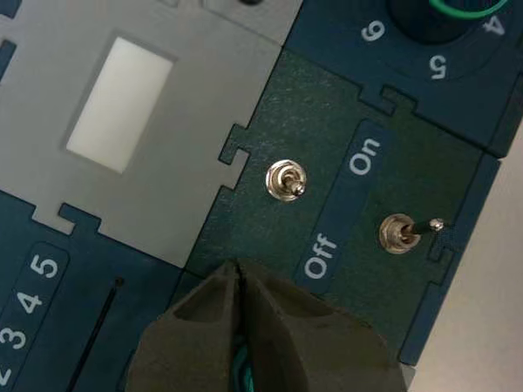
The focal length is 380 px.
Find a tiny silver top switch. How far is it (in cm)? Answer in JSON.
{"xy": [286, 182], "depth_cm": 15.4}
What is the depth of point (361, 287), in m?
0.16
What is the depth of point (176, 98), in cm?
15.1
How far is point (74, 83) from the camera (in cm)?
14.6
